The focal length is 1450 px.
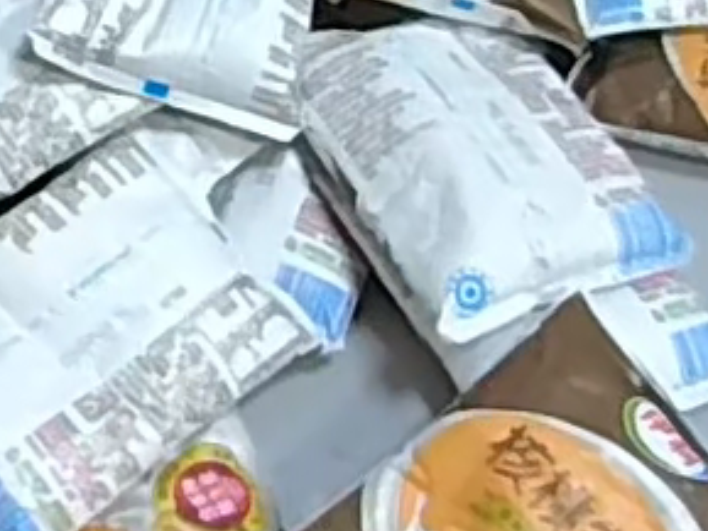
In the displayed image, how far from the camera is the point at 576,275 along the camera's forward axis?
453mm

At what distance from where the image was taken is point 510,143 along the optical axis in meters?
0.47

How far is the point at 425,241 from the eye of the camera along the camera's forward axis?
448 mm

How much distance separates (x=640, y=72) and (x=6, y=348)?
241 mm

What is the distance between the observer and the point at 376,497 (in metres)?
0.42

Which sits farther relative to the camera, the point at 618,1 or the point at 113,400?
the point at 618,1

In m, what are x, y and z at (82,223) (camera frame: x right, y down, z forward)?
(-0.085, -0.013, 0.448)

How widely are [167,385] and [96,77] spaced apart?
0.10m

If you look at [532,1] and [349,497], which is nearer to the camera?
[349,497]

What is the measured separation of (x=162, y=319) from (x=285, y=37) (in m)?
0.10

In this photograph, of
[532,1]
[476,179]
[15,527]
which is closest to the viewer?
[15,527]

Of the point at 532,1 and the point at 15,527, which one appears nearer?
the point at 15,527

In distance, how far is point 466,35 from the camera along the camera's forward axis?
50.5 cm

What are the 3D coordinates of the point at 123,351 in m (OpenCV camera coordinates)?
(-0.069, 0.026, 0.434)

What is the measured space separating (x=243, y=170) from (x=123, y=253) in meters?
0.06

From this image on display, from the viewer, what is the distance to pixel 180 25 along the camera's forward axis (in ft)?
1.48

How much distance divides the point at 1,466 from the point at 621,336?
190 millimetres

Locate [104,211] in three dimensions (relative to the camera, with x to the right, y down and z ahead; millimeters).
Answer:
(-78, -17, 451)

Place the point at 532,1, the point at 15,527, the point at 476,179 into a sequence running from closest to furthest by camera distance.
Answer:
the point at 15,527, the point at 476,179, the point at 532,1

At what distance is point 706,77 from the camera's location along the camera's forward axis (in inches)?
20.00

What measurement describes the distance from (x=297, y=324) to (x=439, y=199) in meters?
0.06

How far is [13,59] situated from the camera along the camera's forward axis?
1.480 ft

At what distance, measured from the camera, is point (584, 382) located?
0.43 m
